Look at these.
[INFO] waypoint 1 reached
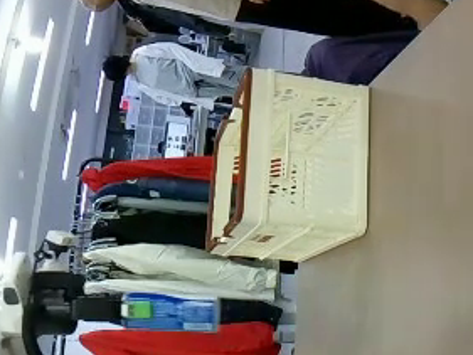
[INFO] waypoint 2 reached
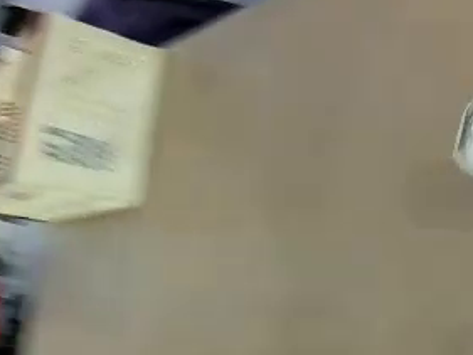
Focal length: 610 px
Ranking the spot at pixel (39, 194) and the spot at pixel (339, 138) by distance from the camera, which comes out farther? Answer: The spot at pixel (39, 194).
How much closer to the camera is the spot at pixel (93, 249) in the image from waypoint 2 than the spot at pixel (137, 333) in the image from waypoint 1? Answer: 1.15 m.
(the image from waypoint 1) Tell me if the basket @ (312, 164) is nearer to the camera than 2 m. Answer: Yes.
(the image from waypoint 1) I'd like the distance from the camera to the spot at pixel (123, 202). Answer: 2.35 m.
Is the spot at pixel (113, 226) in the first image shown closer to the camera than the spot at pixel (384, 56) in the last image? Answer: No.
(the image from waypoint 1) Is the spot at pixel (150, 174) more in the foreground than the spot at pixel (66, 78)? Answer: Yes.
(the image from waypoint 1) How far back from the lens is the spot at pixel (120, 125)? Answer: 6.80 m.
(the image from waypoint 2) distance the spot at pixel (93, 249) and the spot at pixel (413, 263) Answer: 0.61 m.
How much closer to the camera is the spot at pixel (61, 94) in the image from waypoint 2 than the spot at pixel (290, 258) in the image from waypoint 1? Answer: 0.37 m.
